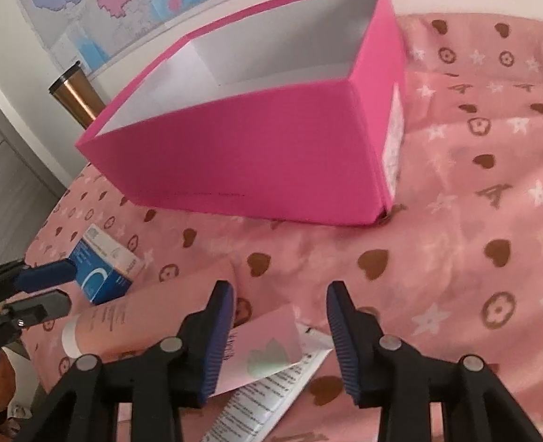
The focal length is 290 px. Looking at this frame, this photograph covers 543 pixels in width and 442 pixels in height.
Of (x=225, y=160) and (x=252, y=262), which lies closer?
(x=225, y=160)

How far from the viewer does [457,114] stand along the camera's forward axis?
0.20m

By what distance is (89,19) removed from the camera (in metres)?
0.41

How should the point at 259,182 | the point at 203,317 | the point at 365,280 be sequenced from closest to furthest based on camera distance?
the point at 203,317, the point at 365,280, the point at 259,182

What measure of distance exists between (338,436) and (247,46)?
0.42 m

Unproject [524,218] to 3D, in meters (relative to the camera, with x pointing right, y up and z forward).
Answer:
(0.155, 0.001, 0.127)

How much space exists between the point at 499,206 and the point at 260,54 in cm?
34.0

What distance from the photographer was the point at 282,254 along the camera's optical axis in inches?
7.59

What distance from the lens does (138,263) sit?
243mm

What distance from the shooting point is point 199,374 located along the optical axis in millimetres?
70

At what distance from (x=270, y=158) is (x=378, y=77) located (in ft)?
0.24

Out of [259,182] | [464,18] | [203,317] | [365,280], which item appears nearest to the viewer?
[203,317]

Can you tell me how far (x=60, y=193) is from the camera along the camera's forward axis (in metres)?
1.23

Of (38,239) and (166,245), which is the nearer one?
(166,245)

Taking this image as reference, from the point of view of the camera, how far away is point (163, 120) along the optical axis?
0.16 meters

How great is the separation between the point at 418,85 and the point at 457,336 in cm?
24.3

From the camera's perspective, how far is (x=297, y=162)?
0.15 m

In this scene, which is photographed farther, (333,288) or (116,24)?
(116,24)

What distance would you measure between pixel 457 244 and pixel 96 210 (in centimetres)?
42.5

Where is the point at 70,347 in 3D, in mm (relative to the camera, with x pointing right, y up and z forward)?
(-170, -107, 183)

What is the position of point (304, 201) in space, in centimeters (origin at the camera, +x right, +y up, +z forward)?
(2.1, 1.2, 18.0)

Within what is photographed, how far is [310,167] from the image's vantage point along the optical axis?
5.89 inches

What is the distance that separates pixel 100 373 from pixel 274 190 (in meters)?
0.14
